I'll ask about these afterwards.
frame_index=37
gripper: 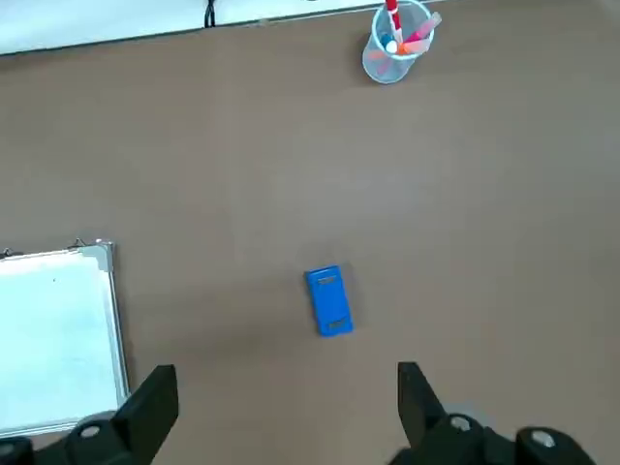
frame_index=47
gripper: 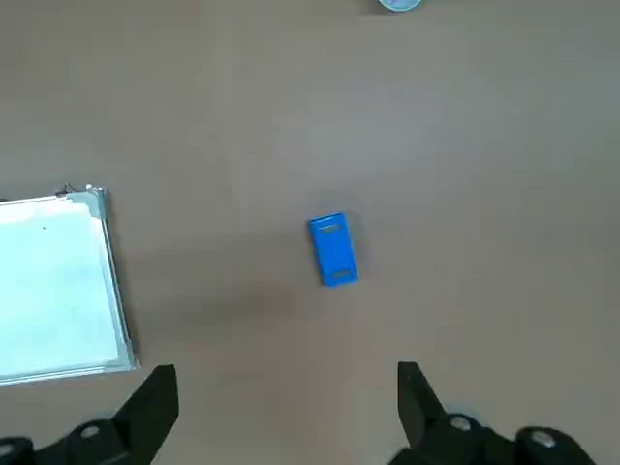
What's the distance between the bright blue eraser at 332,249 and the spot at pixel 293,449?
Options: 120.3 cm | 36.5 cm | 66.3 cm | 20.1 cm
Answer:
36.5 cm
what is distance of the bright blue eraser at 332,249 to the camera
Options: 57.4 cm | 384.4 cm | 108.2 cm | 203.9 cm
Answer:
57.4 cm
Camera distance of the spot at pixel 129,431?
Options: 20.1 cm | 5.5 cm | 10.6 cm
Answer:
10.6 cm
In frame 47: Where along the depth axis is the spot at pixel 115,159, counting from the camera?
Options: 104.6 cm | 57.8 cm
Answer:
57.8 cm
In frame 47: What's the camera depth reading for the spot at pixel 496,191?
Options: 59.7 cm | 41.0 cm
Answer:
59.7 cm
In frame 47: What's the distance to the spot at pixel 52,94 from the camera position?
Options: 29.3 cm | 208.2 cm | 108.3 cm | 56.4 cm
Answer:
56.4 cm
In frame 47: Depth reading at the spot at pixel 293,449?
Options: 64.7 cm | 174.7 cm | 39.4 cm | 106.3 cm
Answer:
64.7 cm
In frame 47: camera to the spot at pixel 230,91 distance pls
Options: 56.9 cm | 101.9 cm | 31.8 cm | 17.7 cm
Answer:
56.9 cm
